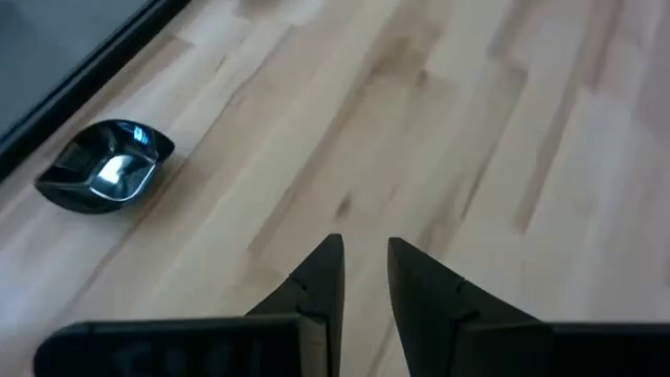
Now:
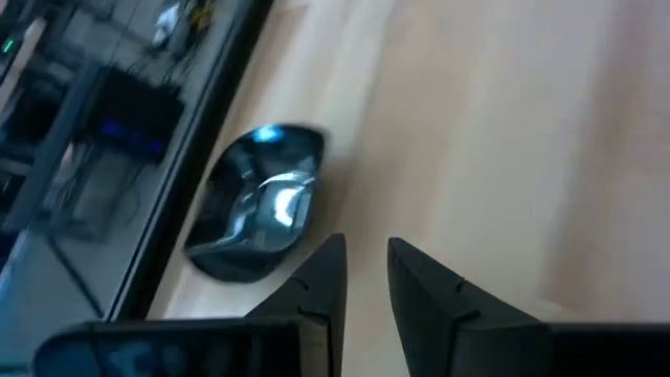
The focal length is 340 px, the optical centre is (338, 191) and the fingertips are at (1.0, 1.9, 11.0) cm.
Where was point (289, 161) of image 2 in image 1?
[145, 153]
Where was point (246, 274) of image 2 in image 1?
[81, 207]
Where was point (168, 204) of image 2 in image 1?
[26, 135]
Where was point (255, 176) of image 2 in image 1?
[115, 151]
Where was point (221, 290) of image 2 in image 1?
[55, 212]
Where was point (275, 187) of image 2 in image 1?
[125, 161]
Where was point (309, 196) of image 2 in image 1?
[148, 173]
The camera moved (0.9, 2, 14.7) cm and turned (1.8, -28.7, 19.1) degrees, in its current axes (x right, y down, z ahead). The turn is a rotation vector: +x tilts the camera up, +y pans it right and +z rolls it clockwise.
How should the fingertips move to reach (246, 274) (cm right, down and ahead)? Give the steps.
Match in image 1: (81, 207)
Lens distortion: small
Without the rotation = (81, 207) rotated by (-1.8, 28.7, -19.1) degrees = (301, 256)
Parallax in x = 301 - 246 = 55 px
Pixels from centre = 301 - 338 = -37 px
Depth = (focal length * move right - pixels from centre * move ahead) / parallax = (340 * 0.9 - (-37) * 14.7) / 55 = (306 - (-543.9)) / 55 = 849.9 / 55 = 15.5 cm
Right of the camera = (x - centre x) * depth / focal length = (246 - 338) * 15.5 / 340 = -4.2 cm
Down from the camera = (y - centre y) * depth / focal length = (274 - 191) * 15.5 / 340 = 3.8 cm
Offset = (right, down, depth) - fingertips = (-4.2, 3.8, 15.5) - (1.0, 1.9, 11.0) = (-5.2, 1.9, 4.5) cm
Between the fingers? no
